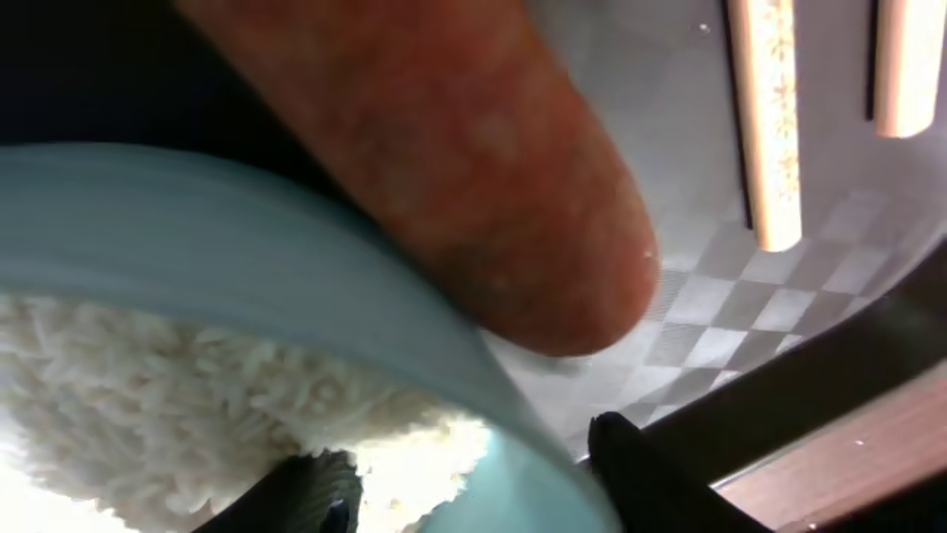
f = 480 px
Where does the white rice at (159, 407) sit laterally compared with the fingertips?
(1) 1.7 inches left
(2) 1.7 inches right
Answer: (1)
